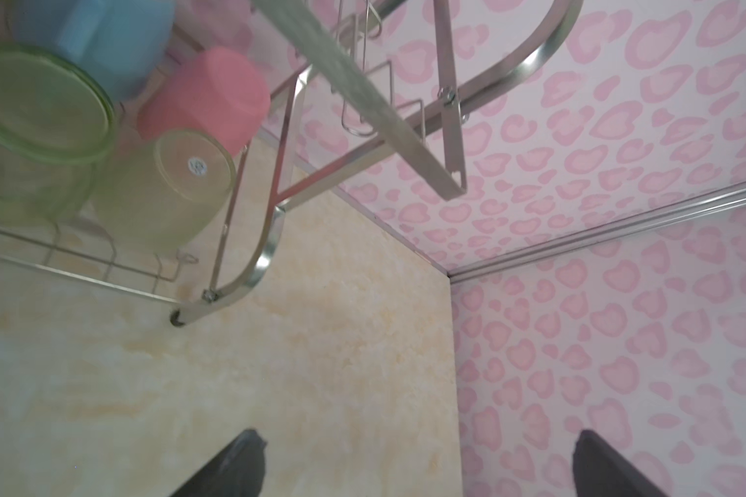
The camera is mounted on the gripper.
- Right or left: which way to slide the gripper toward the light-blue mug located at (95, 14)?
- Confirmed: left.
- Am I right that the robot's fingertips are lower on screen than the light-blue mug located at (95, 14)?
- Yes.
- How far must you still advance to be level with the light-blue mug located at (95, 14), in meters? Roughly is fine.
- 0.21 m along the approach axis.
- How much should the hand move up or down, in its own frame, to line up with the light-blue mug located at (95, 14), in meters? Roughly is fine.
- The gripper should go 0.13 m up.
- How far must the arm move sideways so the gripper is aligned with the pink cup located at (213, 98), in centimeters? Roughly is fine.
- Looks like 16 cm to the left.
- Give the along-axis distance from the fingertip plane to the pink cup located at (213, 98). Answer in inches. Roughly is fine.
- I'd say 9 in.
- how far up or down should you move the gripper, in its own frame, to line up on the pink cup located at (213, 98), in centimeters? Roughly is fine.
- Move 8 cm up.
